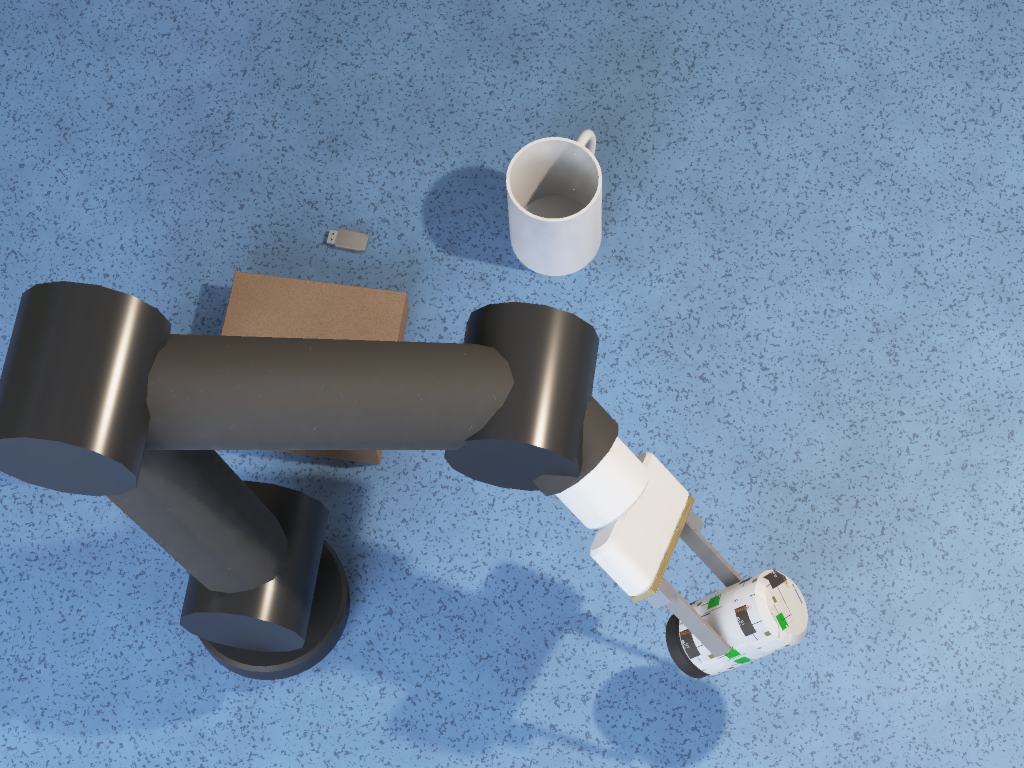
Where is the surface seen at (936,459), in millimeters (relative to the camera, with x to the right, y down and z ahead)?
(389, 69, 1950)

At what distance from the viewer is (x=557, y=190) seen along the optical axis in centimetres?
205.6

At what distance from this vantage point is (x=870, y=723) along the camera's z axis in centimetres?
185.6

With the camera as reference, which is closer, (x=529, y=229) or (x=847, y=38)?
(x=529, y=229)

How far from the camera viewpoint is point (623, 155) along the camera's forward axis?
2086mm

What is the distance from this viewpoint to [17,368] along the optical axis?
144.8cm

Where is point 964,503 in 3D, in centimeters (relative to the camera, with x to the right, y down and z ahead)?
(41.1, 10.9, 193.3)

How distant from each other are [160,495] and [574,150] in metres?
0.60

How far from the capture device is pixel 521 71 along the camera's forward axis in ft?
6.98

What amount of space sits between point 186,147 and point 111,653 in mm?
518

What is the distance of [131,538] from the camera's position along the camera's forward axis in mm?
1946

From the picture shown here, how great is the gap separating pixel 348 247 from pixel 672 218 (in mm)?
314

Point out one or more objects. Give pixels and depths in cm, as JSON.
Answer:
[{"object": "mug", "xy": [555, 193], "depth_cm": 206.2}]

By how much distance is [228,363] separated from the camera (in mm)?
1512

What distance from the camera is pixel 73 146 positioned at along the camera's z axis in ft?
6.92

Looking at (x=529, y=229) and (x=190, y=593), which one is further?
(x=529, y=229)

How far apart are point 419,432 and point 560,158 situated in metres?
0.48

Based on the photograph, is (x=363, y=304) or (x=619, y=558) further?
(x=363, y=304)
